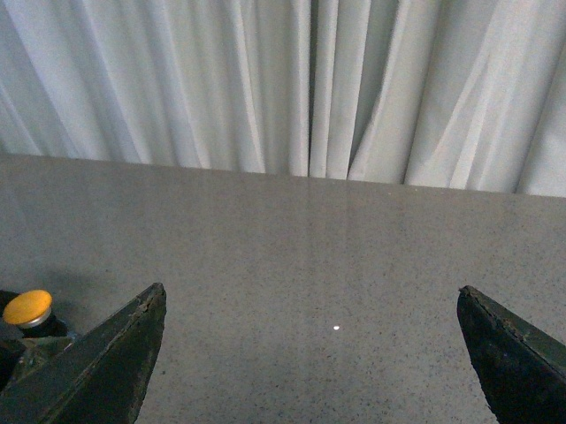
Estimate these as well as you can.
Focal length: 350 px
How much higher or lower than the tool line is the button near (26,307), as seen by the wrist camera?
159 mm down
Tell me the along-axis distance from the gripper's tips to the button near (26,307).
Approximately 154 mm
What direction, left or right, puts the gripper in line with the button near (26,307)?
Left
